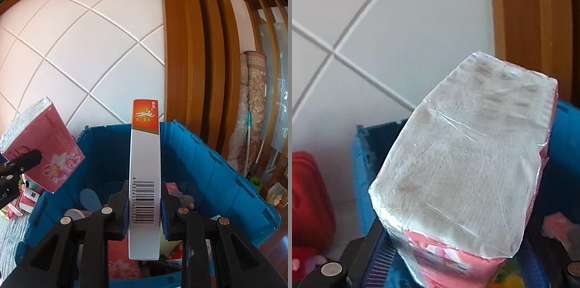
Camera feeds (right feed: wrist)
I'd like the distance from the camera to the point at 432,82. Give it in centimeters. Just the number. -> 79.6
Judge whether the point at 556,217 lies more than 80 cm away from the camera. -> No.
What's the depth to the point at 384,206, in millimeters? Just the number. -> 87
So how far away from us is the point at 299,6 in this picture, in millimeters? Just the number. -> 611
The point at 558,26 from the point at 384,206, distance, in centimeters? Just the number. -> 75.3
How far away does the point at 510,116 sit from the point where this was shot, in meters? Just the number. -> 0.103
